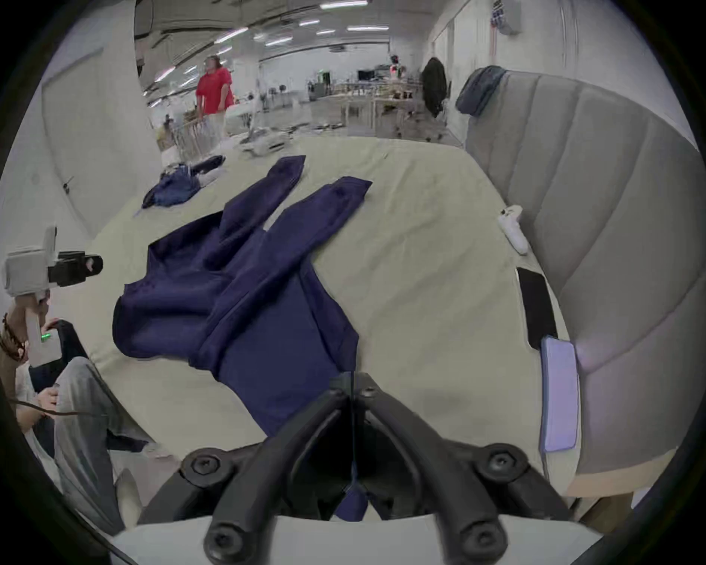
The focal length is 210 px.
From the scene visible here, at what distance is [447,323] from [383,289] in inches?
3.86

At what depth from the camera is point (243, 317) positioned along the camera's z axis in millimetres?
264

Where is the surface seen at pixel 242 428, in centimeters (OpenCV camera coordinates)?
(-12.3, 16.3, 18.0)

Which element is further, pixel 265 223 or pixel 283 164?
pixel 283 164

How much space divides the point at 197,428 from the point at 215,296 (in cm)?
19.5

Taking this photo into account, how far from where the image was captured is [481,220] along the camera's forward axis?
0.397 metres

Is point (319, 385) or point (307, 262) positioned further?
point (307, 262)

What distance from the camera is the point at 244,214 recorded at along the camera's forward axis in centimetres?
40.5

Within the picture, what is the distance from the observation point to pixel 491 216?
1.339 feet

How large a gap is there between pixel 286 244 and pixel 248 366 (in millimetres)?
209

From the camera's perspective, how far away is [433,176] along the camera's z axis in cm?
53.4

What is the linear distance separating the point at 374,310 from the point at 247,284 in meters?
0.189

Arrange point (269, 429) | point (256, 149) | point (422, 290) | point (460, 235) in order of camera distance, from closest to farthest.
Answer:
1. point (269, 429)
2. point (422, 290)
3. point (460, 235)
4. point (256, 149)

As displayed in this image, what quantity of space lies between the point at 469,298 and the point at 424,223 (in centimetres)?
17.6

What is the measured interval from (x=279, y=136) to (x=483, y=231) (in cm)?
86.6

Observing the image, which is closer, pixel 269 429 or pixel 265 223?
pixel 269 429

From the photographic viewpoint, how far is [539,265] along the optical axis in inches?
12.01

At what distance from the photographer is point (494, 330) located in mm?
242

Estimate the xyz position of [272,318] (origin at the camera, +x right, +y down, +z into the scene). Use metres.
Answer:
(-0.107, 0.048, 0.267)

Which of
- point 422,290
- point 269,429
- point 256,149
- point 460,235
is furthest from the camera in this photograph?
point 256,149

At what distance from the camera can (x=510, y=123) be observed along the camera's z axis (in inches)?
12.85

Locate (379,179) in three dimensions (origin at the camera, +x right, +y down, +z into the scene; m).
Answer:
(0.070, -0.267, 0.511)

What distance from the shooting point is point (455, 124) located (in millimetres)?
2141
